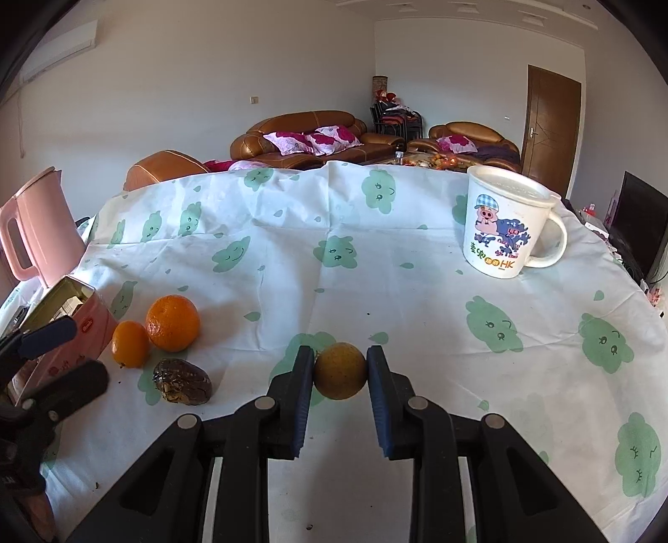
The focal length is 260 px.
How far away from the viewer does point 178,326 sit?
16.4 centimetres

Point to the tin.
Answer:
(62,288)

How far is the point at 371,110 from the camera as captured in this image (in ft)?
11.896

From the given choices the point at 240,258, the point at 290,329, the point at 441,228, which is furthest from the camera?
the point at 441,228

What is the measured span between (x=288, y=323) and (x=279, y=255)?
95 millimetres

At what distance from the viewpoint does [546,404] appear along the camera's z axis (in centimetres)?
11.5

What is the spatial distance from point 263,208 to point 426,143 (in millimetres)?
3344

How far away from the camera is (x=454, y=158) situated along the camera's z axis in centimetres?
185.5

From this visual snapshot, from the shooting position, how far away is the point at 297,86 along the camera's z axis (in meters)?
2.675

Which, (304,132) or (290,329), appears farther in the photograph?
(304,132)

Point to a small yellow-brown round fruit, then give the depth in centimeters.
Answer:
(340, 371), 10.4 centimeters

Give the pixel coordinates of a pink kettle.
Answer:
(36, 224)

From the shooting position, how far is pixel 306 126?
2.703 m

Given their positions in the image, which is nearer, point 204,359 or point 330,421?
point 330,421

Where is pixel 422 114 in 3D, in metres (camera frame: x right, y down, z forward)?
(1.441, -2.628, 3.528)

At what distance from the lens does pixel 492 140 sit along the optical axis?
2.757m

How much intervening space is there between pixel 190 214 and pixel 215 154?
2485 millimetres

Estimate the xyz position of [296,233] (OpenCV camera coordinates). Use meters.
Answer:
(-0.045, -0.046, 0.309)

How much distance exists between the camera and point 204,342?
18.2 centimetres

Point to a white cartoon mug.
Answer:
(503, 224)

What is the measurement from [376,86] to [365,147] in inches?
77.83
